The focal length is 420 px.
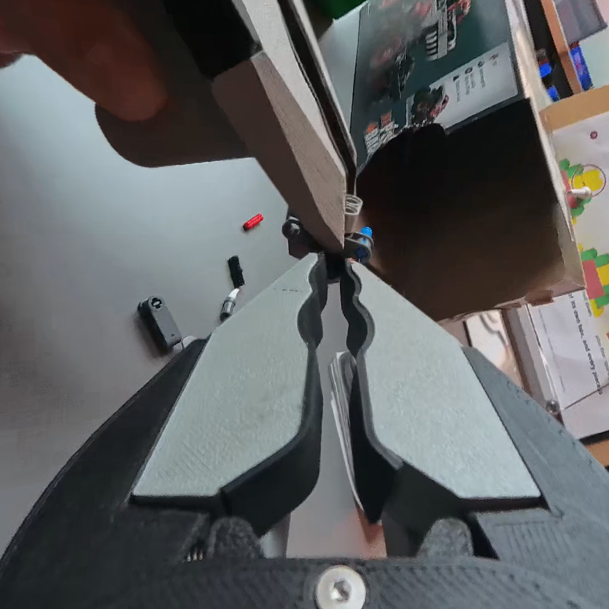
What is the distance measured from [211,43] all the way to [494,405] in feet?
0.305

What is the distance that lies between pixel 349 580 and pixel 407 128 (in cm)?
30.5

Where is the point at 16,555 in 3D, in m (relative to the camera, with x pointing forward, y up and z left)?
(0.060, -0.034, 0.038)

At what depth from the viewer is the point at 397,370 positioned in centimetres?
8.7

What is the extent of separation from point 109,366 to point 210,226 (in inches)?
3.52

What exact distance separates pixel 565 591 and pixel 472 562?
11 mm

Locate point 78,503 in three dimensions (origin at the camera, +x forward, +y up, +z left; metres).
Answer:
(0.066, -0.030, 0.033)

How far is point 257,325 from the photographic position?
10.2 cm

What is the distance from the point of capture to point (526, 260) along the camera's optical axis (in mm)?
295

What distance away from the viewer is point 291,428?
7.5 centimetres

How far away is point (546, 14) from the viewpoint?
1416 millimetres

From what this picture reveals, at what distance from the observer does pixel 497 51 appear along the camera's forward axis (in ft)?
0.904

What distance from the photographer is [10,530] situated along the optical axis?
0.138 metres

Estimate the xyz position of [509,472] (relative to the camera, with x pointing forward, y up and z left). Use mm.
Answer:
(66, -27, -34)

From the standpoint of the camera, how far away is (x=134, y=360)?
7.05 inches

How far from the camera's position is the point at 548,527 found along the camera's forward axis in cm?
5.8
